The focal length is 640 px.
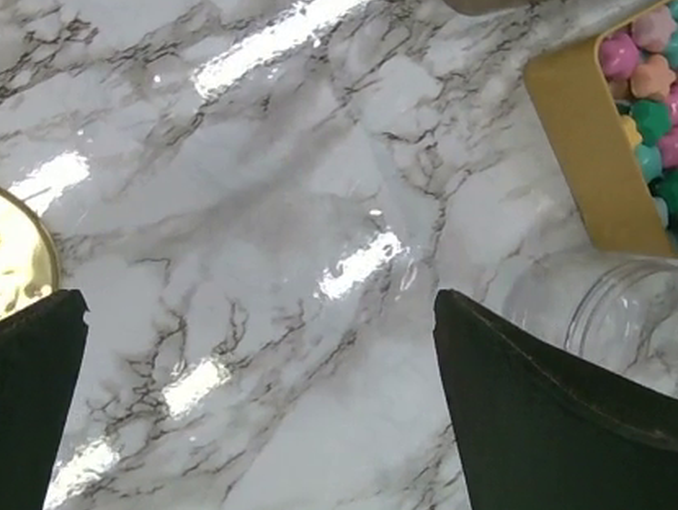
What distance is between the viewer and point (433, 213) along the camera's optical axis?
1.053 ft

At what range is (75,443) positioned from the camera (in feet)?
0.890

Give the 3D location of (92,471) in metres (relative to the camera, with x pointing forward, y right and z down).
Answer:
(0.275, -0.108, 0.095)

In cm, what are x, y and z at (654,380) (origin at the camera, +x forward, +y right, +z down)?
(37.7, 17.6, 7.0)

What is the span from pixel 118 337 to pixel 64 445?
0.052 metres

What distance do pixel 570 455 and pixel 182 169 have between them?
0.742ft

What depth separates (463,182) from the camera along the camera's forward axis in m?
0.325

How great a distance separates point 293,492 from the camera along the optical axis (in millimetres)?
308

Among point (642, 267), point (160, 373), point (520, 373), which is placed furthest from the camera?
point (642, 267)

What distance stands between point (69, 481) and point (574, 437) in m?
0.251

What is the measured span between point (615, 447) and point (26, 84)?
0.257 m

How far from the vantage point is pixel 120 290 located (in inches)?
10.72

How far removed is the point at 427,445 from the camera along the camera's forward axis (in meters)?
0.331

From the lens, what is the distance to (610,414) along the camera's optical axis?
0.081 m

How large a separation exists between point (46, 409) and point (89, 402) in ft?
0.528

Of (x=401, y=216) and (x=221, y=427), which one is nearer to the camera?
(x=221, y=427)

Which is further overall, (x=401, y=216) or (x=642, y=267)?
(x=642, y=267)

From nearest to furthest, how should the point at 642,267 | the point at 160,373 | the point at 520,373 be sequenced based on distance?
the point at 520,373 < the point at 160,373 < the point at 642,267

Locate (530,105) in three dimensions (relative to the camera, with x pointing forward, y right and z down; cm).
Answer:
(33.5, 9.7, -7.7)

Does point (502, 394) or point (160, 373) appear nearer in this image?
point (502, 394)

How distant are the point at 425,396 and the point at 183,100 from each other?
185 mm

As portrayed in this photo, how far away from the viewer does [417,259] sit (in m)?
0.320

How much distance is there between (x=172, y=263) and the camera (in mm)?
279
